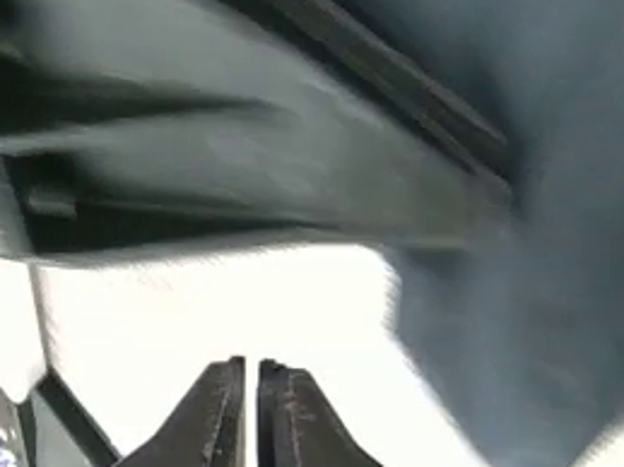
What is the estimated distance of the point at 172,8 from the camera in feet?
0.47

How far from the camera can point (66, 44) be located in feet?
0.50

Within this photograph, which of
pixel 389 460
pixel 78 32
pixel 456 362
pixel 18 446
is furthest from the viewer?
pixel 18 446

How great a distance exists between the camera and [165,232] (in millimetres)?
165

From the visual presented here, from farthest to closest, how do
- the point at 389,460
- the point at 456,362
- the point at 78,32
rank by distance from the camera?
1. the point at 389,460
2. the point at 456,362
3. the point at 78,32

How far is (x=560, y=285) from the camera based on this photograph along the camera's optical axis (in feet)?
0.53

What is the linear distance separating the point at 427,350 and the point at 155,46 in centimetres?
8.9

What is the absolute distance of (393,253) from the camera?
194mm

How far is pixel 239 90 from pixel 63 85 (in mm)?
31

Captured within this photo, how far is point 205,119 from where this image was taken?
0.498 feet

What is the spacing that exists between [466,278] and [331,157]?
4.3 centimetres

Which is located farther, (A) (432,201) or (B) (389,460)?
(B) (389,460)

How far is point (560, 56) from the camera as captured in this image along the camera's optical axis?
147 millimetres

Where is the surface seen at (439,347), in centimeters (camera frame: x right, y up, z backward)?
(2.6, -2.4, -19.4)

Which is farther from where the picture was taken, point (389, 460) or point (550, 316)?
point (389, 460)

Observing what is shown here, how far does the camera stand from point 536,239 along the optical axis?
0.16 meters

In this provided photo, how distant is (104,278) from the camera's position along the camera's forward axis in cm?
34.1

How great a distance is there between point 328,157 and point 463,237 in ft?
0.09

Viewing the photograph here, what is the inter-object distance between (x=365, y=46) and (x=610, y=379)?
6.9cm

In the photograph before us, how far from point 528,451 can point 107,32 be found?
0.362 ft

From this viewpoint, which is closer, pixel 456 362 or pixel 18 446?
pixel 456 362

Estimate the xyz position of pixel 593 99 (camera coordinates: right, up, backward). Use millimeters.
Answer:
(42, 20, -145)

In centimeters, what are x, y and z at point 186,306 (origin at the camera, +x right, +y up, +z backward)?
(-3.9, -2.3, -29.2)
